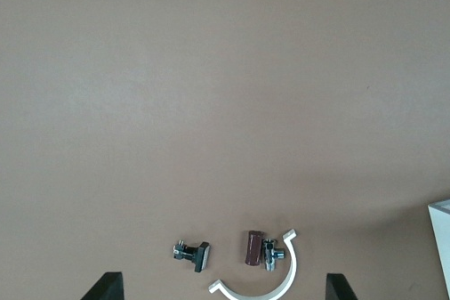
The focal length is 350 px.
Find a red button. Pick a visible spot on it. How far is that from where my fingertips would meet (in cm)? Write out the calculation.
Where the fingertips would meet: at (224, 292), depth ≈ 16.4 cm
Red button: at (254, 248), depth ≈ 65.0 cm
Ahead = object depth - fingertip depth = 65.0 - 16.4 = 48.6 cm
Right of the fingertips ≈ 2.6 cm
Down from the fingertips ≈ 10.1 cm
Straight-line distance = √(ahead² + right² + down²) = √(48.6² + 2.6² + 10.1²) = 49.7 cm
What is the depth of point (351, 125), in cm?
65.6
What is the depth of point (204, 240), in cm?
66.8
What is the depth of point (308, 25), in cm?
63.7
